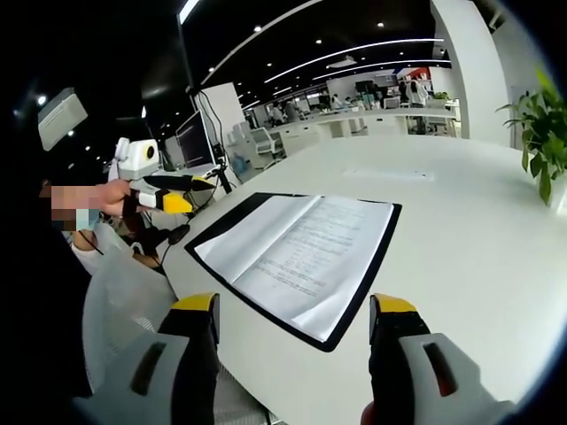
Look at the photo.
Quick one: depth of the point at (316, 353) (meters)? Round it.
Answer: about 0.17m
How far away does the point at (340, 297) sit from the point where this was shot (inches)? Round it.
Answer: about 9in
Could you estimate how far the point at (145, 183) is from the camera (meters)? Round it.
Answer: about 0.24m
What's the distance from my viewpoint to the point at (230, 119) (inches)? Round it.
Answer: about 161in
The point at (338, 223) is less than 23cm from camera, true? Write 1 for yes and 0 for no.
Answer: 0
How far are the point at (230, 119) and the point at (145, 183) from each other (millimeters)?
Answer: about 4728mm
